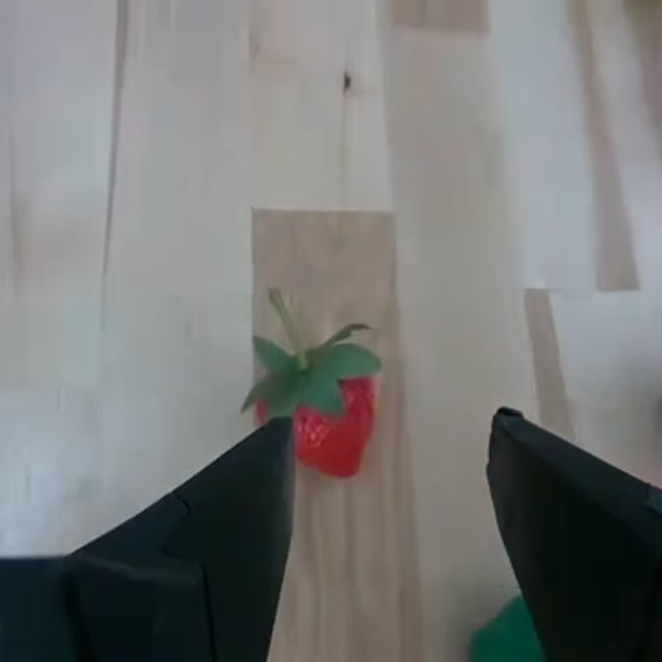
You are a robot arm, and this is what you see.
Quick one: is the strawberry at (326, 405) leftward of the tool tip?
yes
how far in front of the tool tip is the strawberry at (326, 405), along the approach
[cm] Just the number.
3.6
